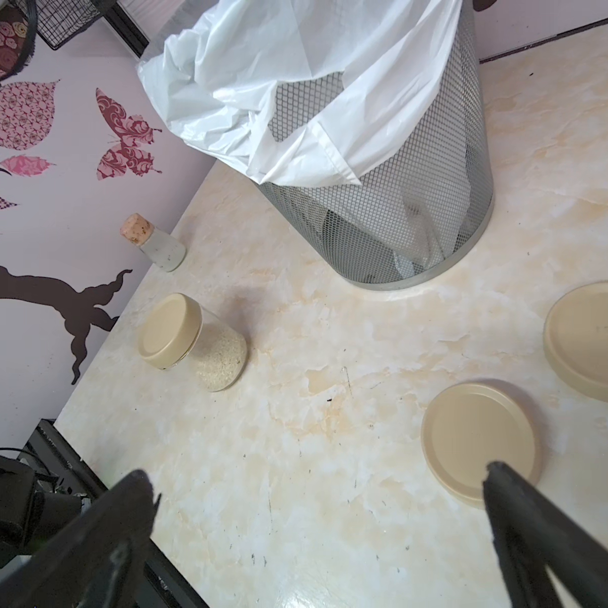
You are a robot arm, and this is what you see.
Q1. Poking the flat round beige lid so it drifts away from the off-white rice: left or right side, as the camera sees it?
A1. left

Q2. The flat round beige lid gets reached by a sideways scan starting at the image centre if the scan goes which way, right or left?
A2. right

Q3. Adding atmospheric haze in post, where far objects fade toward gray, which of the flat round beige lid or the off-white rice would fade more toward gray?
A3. the off-white rice

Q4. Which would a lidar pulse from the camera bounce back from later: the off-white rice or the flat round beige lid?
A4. the off-white rice

